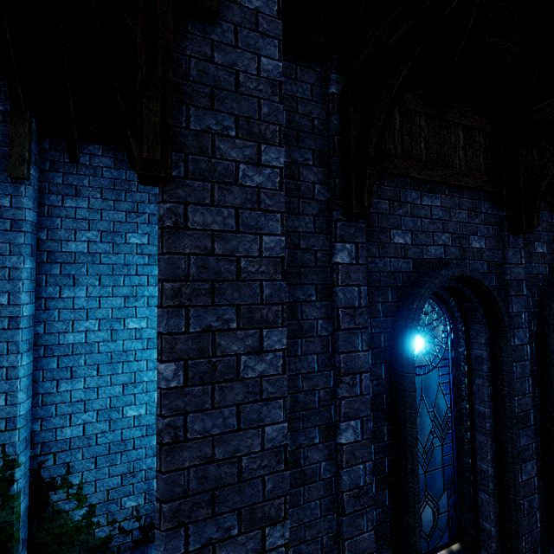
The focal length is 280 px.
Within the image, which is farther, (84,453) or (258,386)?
(84,453)

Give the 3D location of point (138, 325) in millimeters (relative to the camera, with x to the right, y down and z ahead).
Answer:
(-2531, 891, 5047)

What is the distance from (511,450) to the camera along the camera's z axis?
3678mm

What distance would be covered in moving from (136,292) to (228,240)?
366 centimetres

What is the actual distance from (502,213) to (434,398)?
2970mm

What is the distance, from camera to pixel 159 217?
205 centimetres

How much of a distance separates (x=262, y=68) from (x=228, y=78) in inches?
13.2

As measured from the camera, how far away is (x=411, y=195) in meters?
3.60

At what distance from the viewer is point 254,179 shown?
2.29 meters

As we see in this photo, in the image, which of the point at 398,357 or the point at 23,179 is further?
the point at 23,179

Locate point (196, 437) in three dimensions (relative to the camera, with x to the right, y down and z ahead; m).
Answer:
(-0.59, 1.18, 2.03)

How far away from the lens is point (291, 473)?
2805 mm

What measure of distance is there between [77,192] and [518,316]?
293 inches

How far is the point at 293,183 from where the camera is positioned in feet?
9.78

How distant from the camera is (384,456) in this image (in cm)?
323

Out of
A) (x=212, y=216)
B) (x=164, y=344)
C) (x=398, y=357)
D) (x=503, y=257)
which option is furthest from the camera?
(x=503, y=257)

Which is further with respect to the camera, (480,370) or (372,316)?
(480,370)

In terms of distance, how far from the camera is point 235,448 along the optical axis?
6.97ft

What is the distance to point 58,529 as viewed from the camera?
4.48 metres

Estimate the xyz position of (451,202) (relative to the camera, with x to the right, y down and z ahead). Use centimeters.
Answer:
(243, -103, 386)

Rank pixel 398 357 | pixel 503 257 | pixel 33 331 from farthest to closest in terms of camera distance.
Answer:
1. pixel 33 331
2. pixel 503 257
3. pixel 398 357

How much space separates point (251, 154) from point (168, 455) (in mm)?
2368

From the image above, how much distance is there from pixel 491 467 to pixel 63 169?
8.03 m
